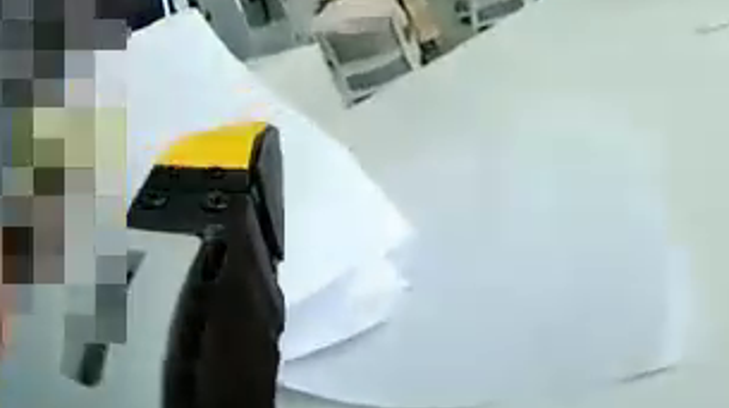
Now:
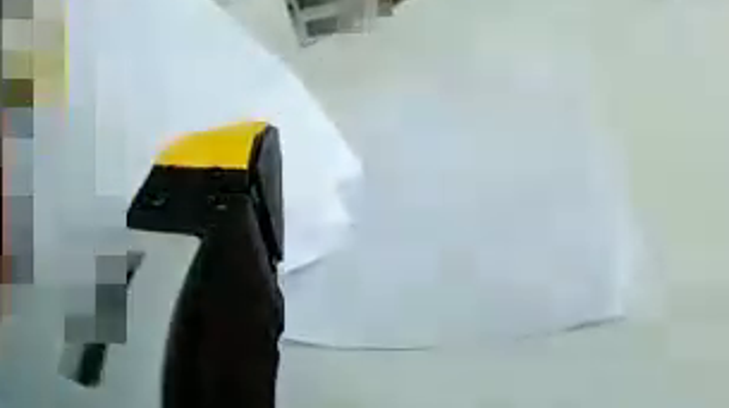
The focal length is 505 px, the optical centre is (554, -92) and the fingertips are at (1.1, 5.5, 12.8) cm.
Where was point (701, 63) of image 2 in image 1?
out of view
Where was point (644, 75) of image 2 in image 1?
[688, 116]
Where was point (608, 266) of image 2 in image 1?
[657, 315]
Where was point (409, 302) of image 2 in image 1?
[466, 361]
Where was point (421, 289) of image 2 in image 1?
[477, 349]
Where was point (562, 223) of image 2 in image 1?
[612, 275]
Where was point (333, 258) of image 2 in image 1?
[389, 323]
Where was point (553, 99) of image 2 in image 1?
[599, 147]
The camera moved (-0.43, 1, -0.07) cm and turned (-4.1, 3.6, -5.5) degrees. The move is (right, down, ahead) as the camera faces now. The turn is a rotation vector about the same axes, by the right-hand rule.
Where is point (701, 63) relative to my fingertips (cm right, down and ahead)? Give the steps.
Same point in image 1: out of view, so can't triangulate
Depth ≈ 27.9 cm
Right of the camera ≈ 8.7 cm
Down from the camera ≈ 9.1 cm
From the fingertips = (right, down, depth) - fingertips = (8.7, 9.1, 27.9) - (1.1, 5.5, 12.8) = (7.6, 3.6, 15.1) cm
If I closed now, would that point be between the fingertips? no
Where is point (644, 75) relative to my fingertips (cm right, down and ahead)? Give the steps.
Same point in image 1: (688, 116)
Lens distortion: too large to triangulate
Depth ≈ 28.7 cm
Right of the camera ≈ 5.4 cm
Down from the camera ≈ 10.0 cm
From the fingertips = (right, down, depth) - fingertips = (5.4, 10.0, 28.7) - (1.1, 5.5, 12.8) = (4.3, 4.5, 15.9) cm
If I closed now, would that point be between the fingertips? no
